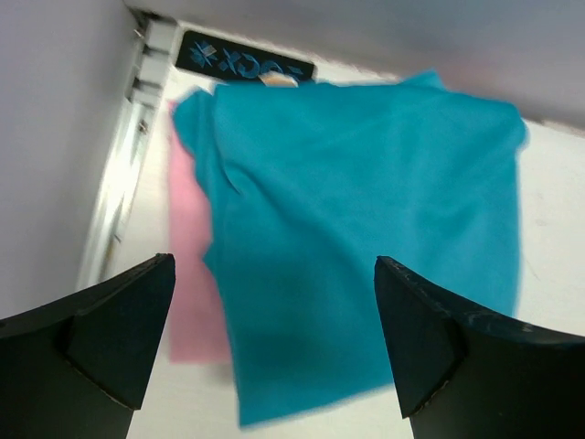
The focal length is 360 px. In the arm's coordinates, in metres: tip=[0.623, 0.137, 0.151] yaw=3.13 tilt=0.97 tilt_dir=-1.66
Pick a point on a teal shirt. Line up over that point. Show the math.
Teal shirt: at (366, 219)
Where the gripper would land: (264, 258)
Offset right in the image ≈ 0.071 m
Offset up in the image ≈ 0.027 m
Image right, in the arm's axes = (cos(yaw), sin(yaw)) = (cos(3.13), sin(3.13)) = (-1.000, 0.012)
Image up, in the arm's axes = (-sin(yaw), cos(yaw)) = (-0.012, -1.000)
Move = offset right × image right + offset up × image up = 0.071 × (-1.000, 0.012) + 0.027 × (-0.012, -1.000) = (-0.071, -0.026) m
Target = tip + move = (0.623, 0.137) + (-0.071, -0.026) = (0.552, 0.111) m
Distance to move = √((-0.071)² + (-0.026)²) = 0.076 m
Lined up to begin with (within 0.02 m)? 0.076 ≥ 0.02, so no
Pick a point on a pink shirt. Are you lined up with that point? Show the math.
Pink shirt: at (192, 274)
Where the gripper would land: (264, 258)
Offset right in the image ≈ -0.053 m
Offset up in the image ≈ -0.013 m
Image right, in the arm's axes = (cos(yaw), sin(yaw)) = (cos(3.13), sin(3.13)) = (-1.000, 0.012)
Image up, in the arm's axes = (-sin(yaw), cos(yaw)) = (-0.012, -1.000)
Move = offset right × image right + offset up × image up = -0.053 × (-1.000, 0.012) + (-0.013) × (-0.012, -1.000) = (0.053, 0.012) m
Target = tip + move = (0.623, 0.137) + (0.053, 0.012) = (0.676, 0.149) m
Distance to move = √(0.053² + 0.012²) = 0.054 m
Lined up (within 0.02 m)? 0.054 ≥ 0.02, so no
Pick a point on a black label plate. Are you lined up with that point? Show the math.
Black label plate: at (245, 65)
Where the gripper would land: (264, 258)
Offset right in the image ≈ -0.015 m
Offset up in the image ≈ 0.150 m
Image right, in the arm's axes = (cos(yaw), sin(yaw)) = (cos(3.13), sin(3.13)) = (-1.000, 0.012)
Image up, in the arm's axes = (-sin(yaw), cos(yaw)) = (-0.012, -1.000)
Move = offset right × image right + offset up × image up = -0.015 × (-1.000, 0.012) + 0.150 × (-0.012, -1.000) = (0.013, -0.150) m
Target = tip + move = (0.623, 0.137) + (0.013, -0.150) = (0.636, -0.013) m
Distance to move = √(0.013² + (-0.150)²) = 0.151 m
Lined up (within 0.02 m)? 0.151 ≥ 0.02, so no
